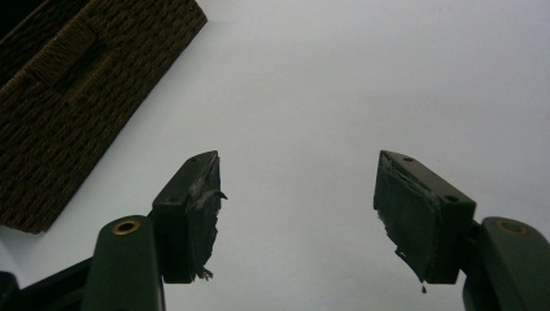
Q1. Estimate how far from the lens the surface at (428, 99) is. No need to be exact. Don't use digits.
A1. Twenty-one centimetres

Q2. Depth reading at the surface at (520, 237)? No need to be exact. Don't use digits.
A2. Six centimetres

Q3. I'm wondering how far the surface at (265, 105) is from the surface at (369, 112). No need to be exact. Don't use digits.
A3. Ten centimetres

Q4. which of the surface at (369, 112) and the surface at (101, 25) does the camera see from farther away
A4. The surface at (101, 25)

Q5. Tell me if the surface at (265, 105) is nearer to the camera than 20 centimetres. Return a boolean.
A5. False

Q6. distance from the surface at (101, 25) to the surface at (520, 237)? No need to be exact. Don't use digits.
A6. Forty-one centimetres

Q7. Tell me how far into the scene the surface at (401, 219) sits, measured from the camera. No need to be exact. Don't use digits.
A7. Nine centimetres

